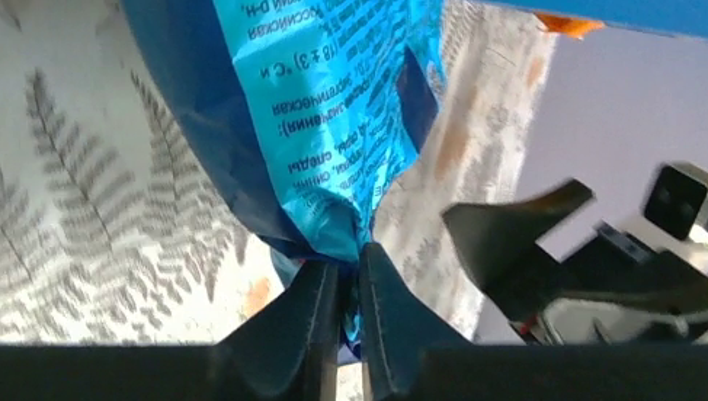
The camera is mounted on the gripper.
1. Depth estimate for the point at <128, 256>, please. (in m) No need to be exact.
0.18 m
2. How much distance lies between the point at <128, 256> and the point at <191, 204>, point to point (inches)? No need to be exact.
1 in
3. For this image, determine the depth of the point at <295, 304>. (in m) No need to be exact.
0.10 m
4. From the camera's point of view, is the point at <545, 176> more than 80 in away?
no
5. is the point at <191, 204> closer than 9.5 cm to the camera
no
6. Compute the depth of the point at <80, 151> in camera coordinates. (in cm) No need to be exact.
15 cm
